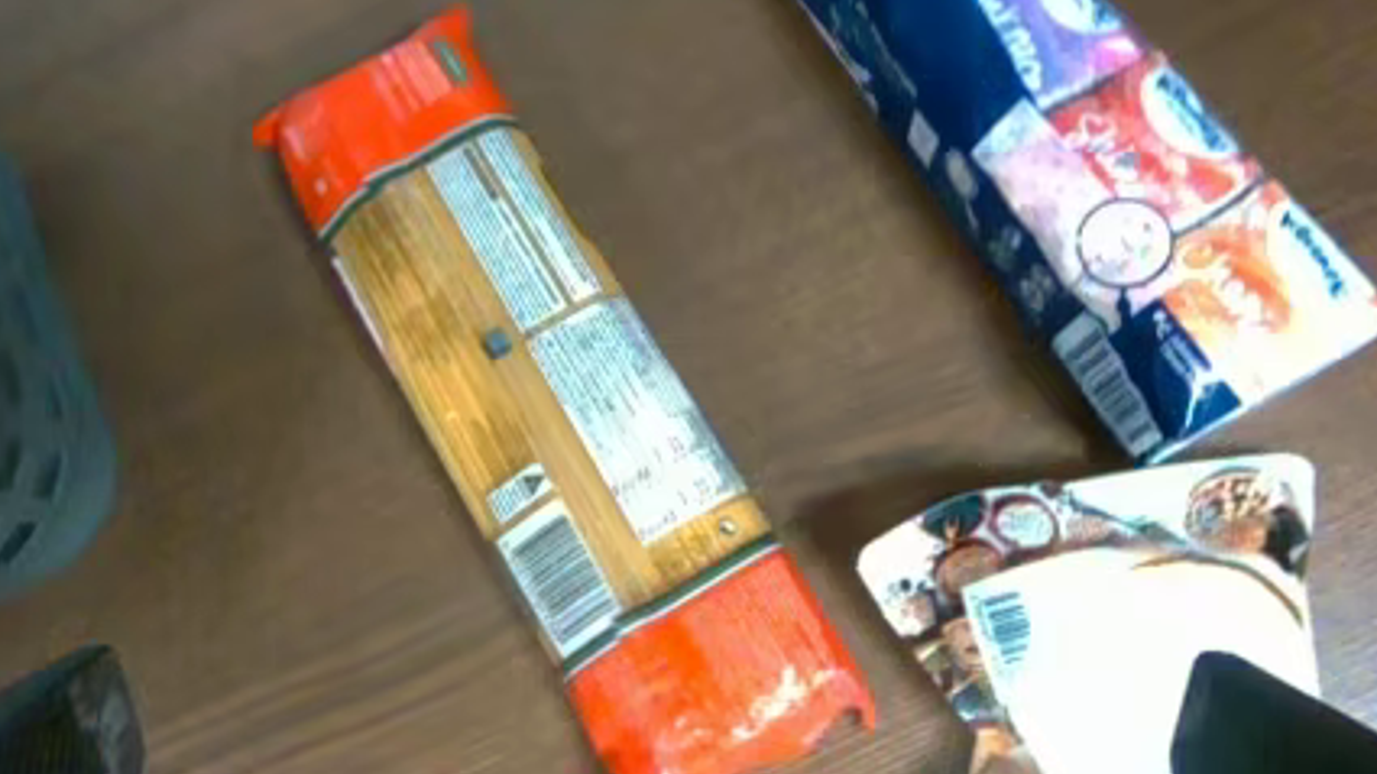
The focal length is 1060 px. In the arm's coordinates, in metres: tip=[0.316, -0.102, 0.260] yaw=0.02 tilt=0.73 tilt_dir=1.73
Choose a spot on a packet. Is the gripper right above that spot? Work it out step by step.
Packet: at (691, 642)
Where the gripper would land: (758, 660)
Offset right in the picture ≈ -0.021 m
Offset up in the picture ≈ 0.005 m
Picture right, in the arm's axes = (cos(yaw), sin(yaw)) = (cos(0.02), sin(0.02)) = (1.000, 0.020)
Picture up, in the arm's axes = (-sin(yaw), cos(yaw)) = (-0.020, 1.000)
Move = offset right * picture right + offset up * picture up = -0.021 * (1.000, 0.020) + 0.005 * (-0.020, 1.000) = (-0.021, 0.005) m
Goal = tip + move = (0.316, -0.102) + (-0.021, 0.005) = (0.295, -0.097) m
Length of the move = sqrt((-0.021)^2 + 0.005^2) = 0.022 m
Lined up (within 0.02 m)? 0.022 >= 0.02, so no
